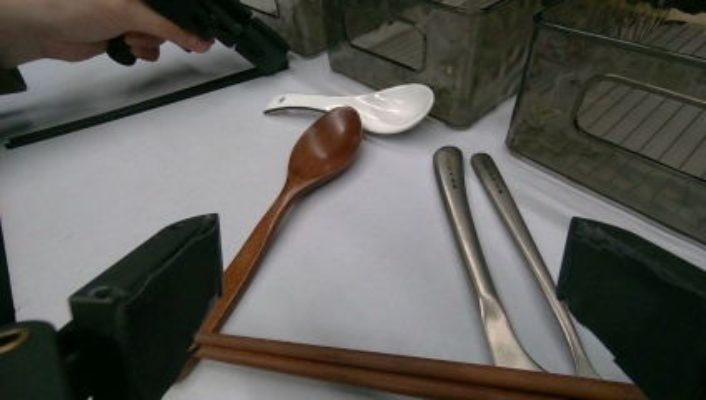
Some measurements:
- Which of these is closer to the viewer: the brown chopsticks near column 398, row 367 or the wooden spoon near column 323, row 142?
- The brown chopsticks is closest.
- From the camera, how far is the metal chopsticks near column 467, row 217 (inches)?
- I'd estimate 7.3 in.
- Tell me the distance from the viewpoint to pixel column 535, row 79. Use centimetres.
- I'd say 18.2 cm.
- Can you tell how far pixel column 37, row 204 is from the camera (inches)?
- It's roughly 9.5 in from the lens.
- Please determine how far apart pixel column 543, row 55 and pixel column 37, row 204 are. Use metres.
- 0.320 m or so.
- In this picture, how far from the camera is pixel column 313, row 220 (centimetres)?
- It's 20.1 cm away.
